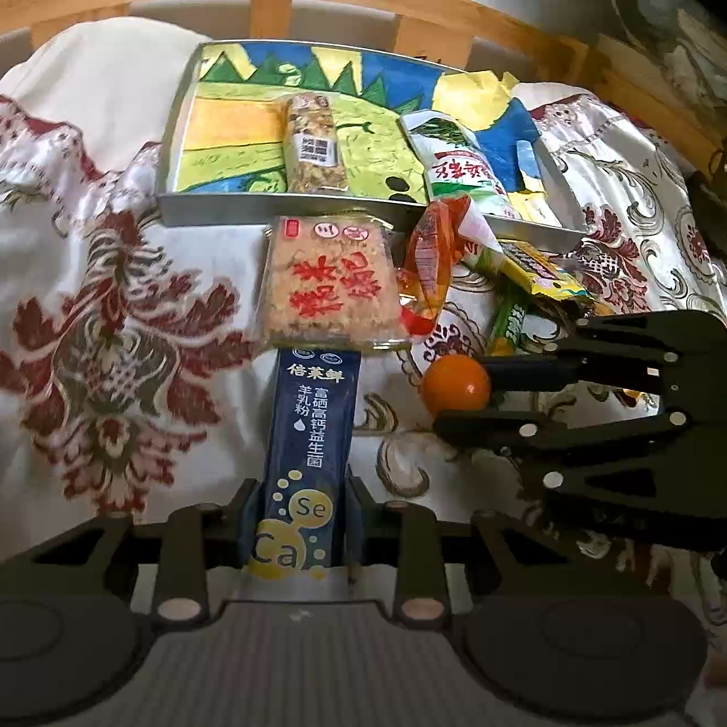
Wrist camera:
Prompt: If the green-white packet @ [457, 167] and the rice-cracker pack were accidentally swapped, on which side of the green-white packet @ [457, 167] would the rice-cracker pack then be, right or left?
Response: Right.

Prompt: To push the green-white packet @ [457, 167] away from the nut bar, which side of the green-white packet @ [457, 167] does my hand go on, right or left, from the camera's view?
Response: Left.

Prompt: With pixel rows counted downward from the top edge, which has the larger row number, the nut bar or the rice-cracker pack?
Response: The rice-cracker pack.

